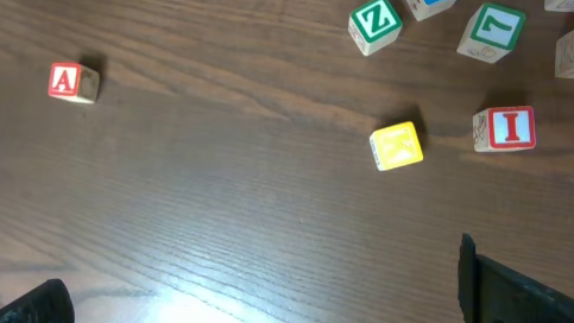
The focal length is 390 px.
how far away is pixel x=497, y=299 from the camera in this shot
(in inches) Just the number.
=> 3.4
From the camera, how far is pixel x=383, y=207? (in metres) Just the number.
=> 0.323
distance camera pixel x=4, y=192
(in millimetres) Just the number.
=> 361
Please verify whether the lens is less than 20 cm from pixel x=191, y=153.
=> No.
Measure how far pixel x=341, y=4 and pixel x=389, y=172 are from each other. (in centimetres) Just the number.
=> 15.0
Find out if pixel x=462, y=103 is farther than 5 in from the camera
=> Yes.
